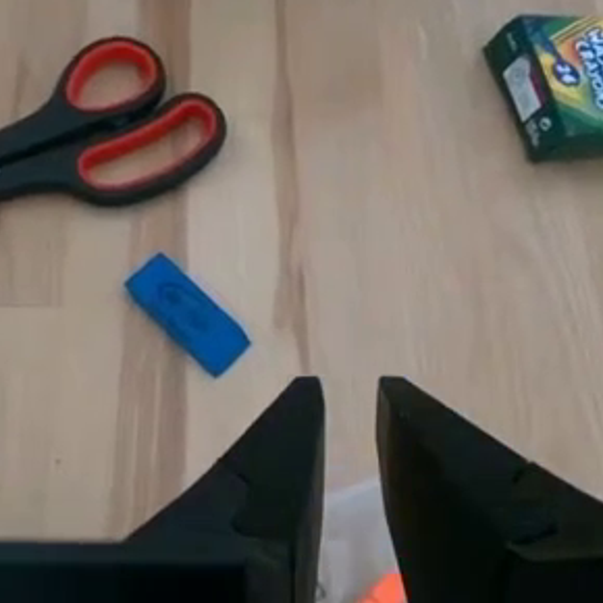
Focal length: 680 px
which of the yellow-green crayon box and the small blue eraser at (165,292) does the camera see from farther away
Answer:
the yellow-green crayon box
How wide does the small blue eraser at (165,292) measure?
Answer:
20 mm
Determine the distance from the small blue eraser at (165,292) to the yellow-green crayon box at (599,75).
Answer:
237 mm
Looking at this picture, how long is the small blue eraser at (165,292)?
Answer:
49 mm
